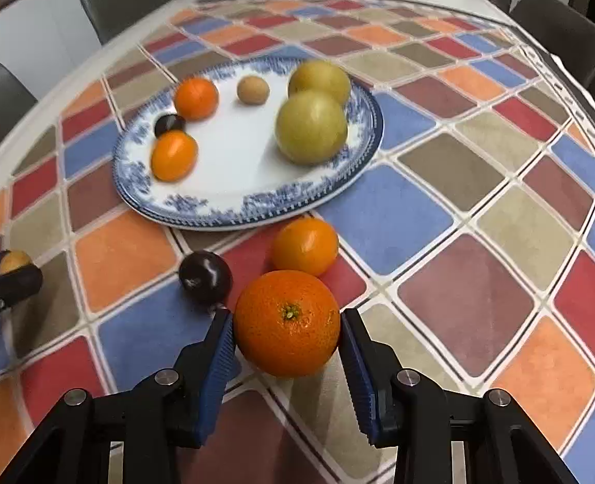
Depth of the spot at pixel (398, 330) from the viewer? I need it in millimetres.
151 mm
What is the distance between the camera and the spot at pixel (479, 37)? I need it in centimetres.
37.9 cm
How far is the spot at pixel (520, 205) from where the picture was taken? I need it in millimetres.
191 mm
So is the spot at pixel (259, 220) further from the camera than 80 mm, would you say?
yes
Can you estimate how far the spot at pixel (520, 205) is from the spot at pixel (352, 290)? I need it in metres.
0.147 m
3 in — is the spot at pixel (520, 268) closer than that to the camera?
no
